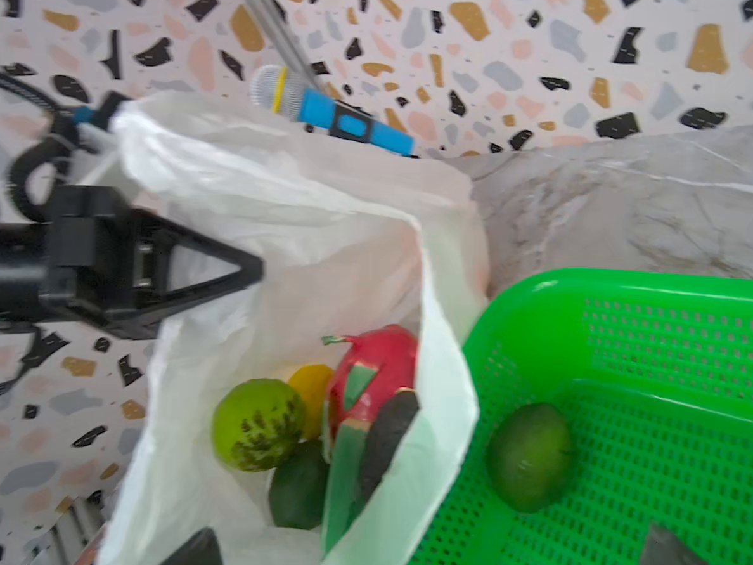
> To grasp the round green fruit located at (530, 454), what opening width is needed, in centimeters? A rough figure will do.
6 cm
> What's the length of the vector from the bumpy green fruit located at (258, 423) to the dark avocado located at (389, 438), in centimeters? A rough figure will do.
12 cm
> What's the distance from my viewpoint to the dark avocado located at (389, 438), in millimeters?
309 mm
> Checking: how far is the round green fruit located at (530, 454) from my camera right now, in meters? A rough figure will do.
0.29 m
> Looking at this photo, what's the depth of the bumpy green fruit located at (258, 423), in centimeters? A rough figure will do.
35 cm
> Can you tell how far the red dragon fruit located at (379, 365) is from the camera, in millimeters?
372 mm
